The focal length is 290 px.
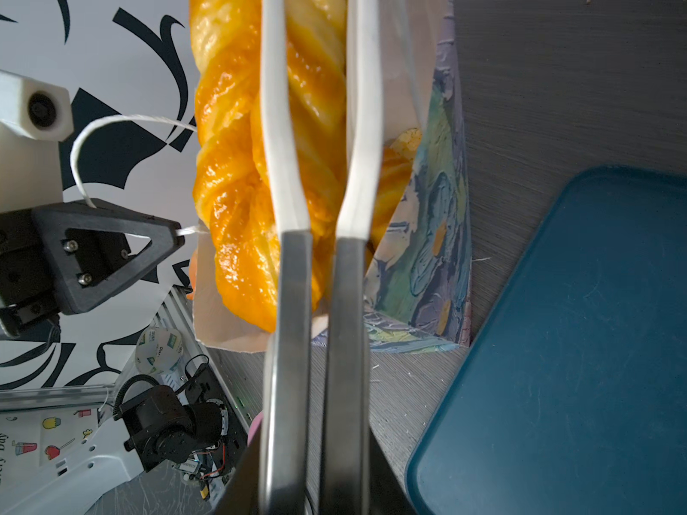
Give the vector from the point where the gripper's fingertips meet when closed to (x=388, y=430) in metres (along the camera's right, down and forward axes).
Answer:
(0.062, 0.139, 0.252)

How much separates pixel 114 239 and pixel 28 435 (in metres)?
0.694

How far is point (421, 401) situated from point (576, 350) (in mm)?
153

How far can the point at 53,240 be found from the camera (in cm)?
15.8

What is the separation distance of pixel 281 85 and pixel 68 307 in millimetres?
201

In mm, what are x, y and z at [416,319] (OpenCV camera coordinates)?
(38, 32, 161)

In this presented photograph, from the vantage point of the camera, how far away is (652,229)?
28.6 cm

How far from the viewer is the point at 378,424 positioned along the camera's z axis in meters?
0.352

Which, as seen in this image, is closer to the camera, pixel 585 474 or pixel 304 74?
pixel 304 74

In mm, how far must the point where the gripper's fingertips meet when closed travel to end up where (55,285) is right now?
190

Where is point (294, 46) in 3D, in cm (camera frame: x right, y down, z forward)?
(-1.5, -6.0, 8.7)

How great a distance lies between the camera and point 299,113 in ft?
0.289

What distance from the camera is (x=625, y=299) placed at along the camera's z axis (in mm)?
280

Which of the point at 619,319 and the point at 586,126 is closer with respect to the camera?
the point at 619,319

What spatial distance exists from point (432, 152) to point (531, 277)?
249 millimetres

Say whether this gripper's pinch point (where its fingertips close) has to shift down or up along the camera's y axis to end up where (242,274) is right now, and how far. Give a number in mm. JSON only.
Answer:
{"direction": "up", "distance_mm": 46}

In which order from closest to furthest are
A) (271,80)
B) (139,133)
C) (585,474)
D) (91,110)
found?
(271,80) → (585,474) → (91,110) → (139,133)

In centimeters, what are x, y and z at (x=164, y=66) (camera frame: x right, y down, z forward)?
(-29.1, -29.1, 44.4)

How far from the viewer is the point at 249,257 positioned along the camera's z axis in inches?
3.58

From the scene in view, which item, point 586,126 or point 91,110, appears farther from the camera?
point 91,110

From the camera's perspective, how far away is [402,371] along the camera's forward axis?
1.167 feet

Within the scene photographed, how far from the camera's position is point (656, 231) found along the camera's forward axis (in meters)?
0.284

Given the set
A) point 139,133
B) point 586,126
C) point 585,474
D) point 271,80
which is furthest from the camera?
point 139,133

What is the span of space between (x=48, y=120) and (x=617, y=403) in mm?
467

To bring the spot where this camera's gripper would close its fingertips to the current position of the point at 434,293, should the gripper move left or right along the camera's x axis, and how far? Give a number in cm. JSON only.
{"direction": "right", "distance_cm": 6.2}

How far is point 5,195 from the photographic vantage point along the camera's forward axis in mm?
149

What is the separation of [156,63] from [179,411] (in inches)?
19.61
